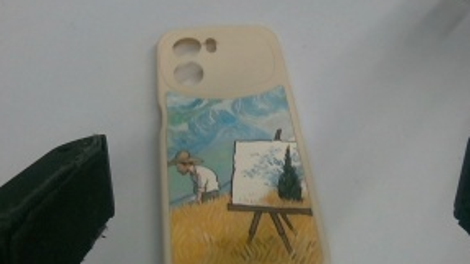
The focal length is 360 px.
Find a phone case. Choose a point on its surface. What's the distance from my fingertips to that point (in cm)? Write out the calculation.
Where the fingertips would meet: pixel (282, 148), depth ≈ 11.4 cm
Phone case: pixel (243, 235), depth ≈ 17.3 cm
Ahead = object depth - fingertip depth = 17.3 - 11.4 = 5.9 cm
Right of the fingertips ≈ -1.4 cm
Down from the fingertips ≈ 4.6 cm
Total distance = √(ahead² + right² + down²) = √(5.9² + (-1.4)² + 4.6²) = 7.6 cm
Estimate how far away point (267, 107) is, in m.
0.214
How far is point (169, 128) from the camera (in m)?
0.200
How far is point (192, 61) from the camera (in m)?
0.226
